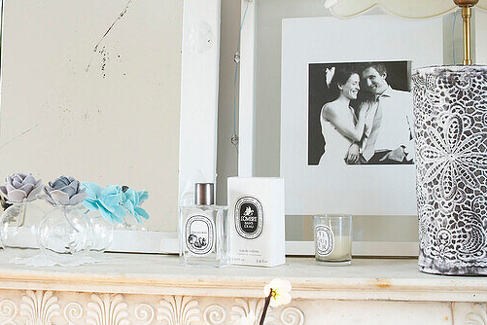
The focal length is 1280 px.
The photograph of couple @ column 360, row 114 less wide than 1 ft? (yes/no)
yes
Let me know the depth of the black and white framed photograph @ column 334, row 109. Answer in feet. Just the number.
6
